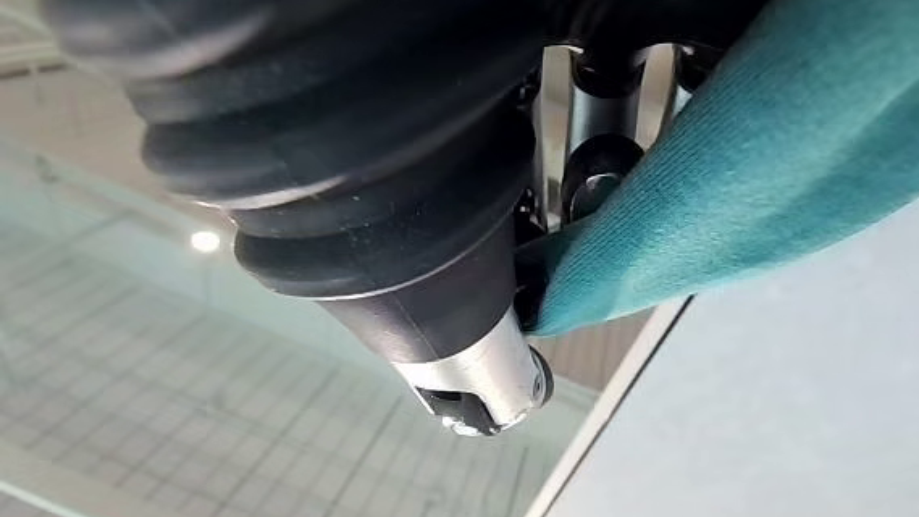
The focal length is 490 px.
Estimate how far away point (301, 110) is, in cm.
4.1
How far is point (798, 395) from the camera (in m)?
0.539
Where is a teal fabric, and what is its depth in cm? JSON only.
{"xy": [884, 70], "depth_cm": 4.6}
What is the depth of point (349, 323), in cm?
6.4
